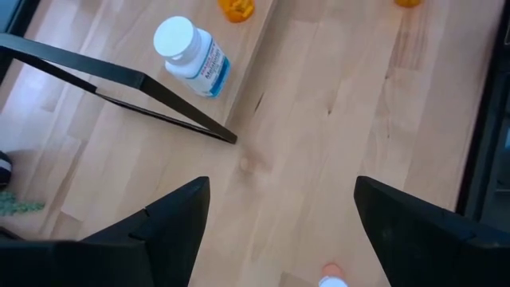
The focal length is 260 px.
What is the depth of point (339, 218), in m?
0.282
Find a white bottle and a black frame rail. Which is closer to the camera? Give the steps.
White bottle: at (197, 63), depth ~ 24.1 cm
Black frame rail: at (33, 52), depth ~ 18.7 cm
Comparison: 18.7 < 24.1
Answer: black frame rail
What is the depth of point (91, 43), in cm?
42.6
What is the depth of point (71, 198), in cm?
37.6
